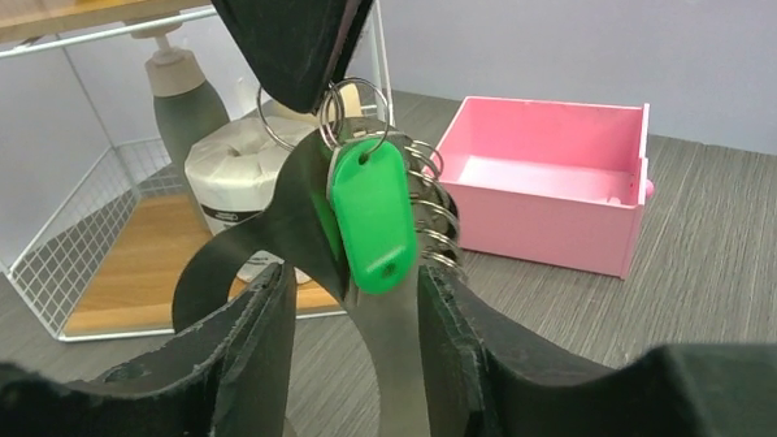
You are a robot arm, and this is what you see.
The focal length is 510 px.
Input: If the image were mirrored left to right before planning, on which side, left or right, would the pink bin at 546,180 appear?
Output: left
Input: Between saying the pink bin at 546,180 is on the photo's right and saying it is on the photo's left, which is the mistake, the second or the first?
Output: the second
